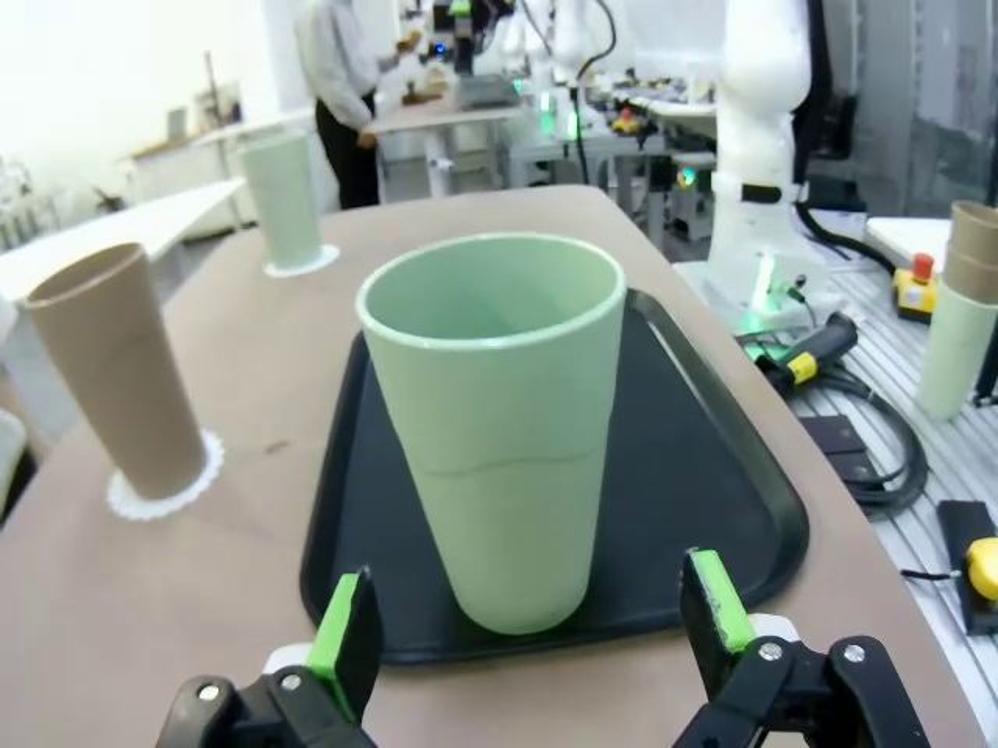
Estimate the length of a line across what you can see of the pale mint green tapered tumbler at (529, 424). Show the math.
Actual size ≈ 7.0 cm
Opposite edges: (407, 461), (612, 400)
Size in the image = √((612 − 407)² + (461 − 400)²) = 214 px
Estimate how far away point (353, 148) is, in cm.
199.5
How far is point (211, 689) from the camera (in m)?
0.084
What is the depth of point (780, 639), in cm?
9.3
